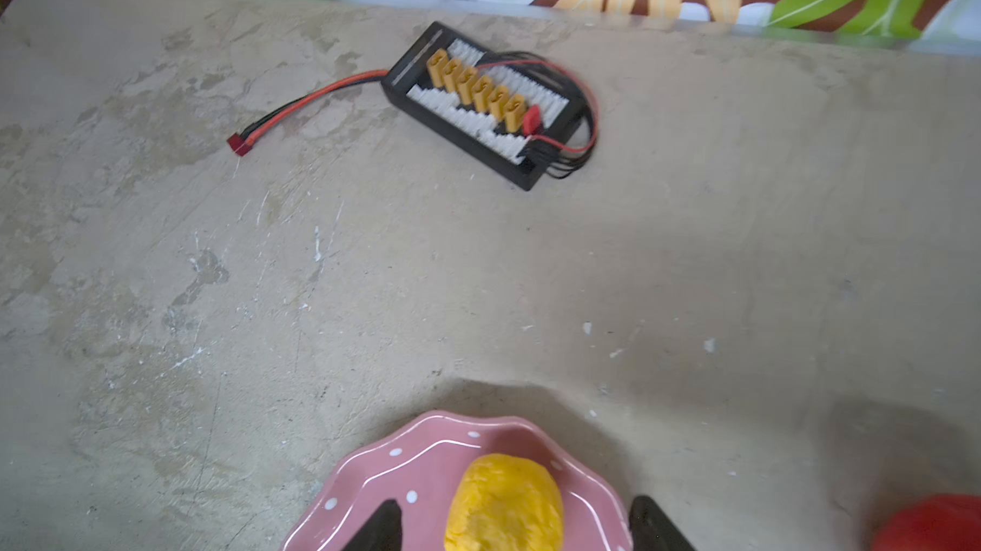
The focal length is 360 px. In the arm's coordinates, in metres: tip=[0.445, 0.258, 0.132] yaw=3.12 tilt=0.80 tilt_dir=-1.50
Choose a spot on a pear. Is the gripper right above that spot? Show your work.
Pear: pixel (505, 526)
Spot straight below the gripper: (528, 493)
Offset right in the image ≈ -0.010 m
Offset up in the image ≈ -0.011 m
Image right, in the arm's axes = (cos(yaw), sin(yaw)) = (cos(3.12), sin(3.12)) = (-1.000, 0.022)
Image up, in the arm's axes = (-sin(yaw), cos(yaw)) = (-0.022, -1.000)
Move = offset right × image right + offset up × image up = -0.010 × (-1.000, 0.022) + (-0.011) × (-0.022, -1.000) = (0.010, 0.011) m
New position = tip + move = (0.445, 0.258) + (0.010, 0.011) = (0.455, 0.269) m
Distance to move = √(0.010² + 0.011²) = 0.015 m
Lined up (within 0.02 m)? 0.015 < 0.02, so yes
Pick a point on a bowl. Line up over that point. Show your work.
Bowl: pixel (367, 485)
Spot straight below the gripper: (528, 493)
Offset right in the image ≈ -0.092 m
Offset up in the image ≈ -0.003 m
Image right, in the arm's axes = (cos(yaw), sin(yaw)) = (cos(3.12), sin(3.12)) = (-1.000, 0.022)
Image up, in the arm's axes = (-sin(yaw), cos(yaw)) = (-0.022, -1.000)
Move = offset right × image right + offset up × image up = -0.092 × (-1.000, 0.022) + (-0.003) × (-0.022, -1.000) = (0.092, 0.001) m
New position = tip + move = (0.445, 0.258) + (0.092, 0.001) = (0.537, 0.259) m
Distance to move = √(0.092² + 0.001²) = 0.092 m
Already lined up (within 0.02 m)? 0.092 ≥ 0.02, so no
